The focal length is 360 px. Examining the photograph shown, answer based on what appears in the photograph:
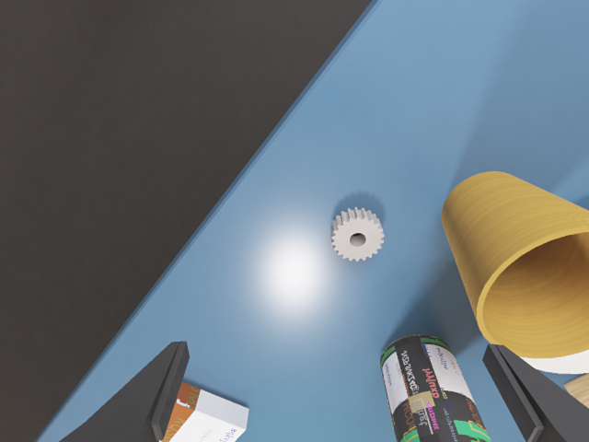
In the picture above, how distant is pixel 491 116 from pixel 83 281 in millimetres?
1395

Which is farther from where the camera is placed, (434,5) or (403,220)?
(403,220)

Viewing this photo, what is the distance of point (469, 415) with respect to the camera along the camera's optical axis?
10.21 inches

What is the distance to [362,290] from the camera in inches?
11.98

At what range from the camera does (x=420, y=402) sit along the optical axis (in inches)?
10.63

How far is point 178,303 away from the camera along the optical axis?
31.7 centimetres

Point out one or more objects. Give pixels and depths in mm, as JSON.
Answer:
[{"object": "cup", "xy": [535, 284], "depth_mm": 234}, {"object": "box", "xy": [204, 417], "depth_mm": 358}, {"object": "gear", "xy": [358, 242], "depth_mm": 270}, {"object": "can", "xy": [429, 392], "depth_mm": 273}]

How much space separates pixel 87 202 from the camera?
3.698ft

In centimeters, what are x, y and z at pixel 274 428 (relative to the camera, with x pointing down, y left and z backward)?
(23.1, 2.2, -40.4)

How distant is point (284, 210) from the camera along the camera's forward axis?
0.883ft

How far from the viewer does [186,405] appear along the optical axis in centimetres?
35.2

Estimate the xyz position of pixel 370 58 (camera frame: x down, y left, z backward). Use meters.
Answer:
(-0.097, -0.045, -0.217)

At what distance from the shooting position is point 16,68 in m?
0.940

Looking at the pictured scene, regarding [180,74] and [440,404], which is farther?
[180,74]

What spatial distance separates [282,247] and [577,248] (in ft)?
0.626

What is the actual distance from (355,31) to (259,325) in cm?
24.4

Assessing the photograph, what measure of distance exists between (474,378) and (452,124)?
258 mm
